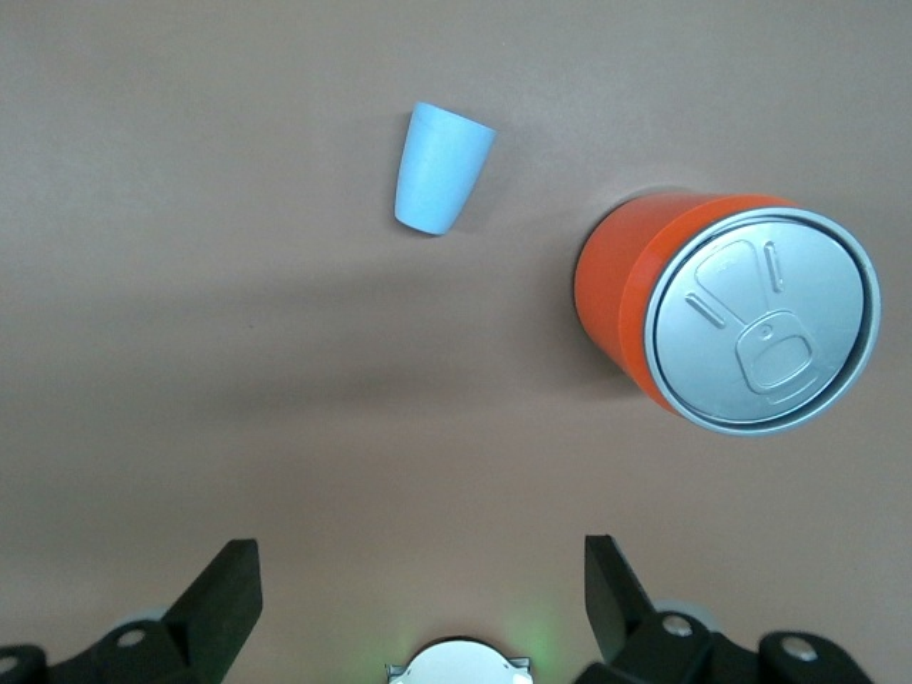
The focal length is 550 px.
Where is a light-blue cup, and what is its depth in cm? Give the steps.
Location: (448, 146)
Edges: (412, 227), (457, 116)
Size in the image = sqrt((457 - 412)^2 + (227 - 116)^2) = 120 px
Actual size ≈ 10.9 cm
Distance from the camera = focal length * actual size / size in the image = 550 * 10.9 / 120 = 50.0 cm
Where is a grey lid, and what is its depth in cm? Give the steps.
Location: (764, 312)
Edges: (675, 407), (849, 234)
Size in the image = sqrt((849 - 675)^2 + (407 - 234)^2) = 245 px
Actual size ≈ 16.2 cm
Distance from the camera = focal length * actual size / size in the image = 550 * 16.2 / 245 = 36.4 cm
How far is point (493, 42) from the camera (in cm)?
51.8
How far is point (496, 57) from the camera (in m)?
0.521
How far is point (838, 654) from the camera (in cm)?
9.2
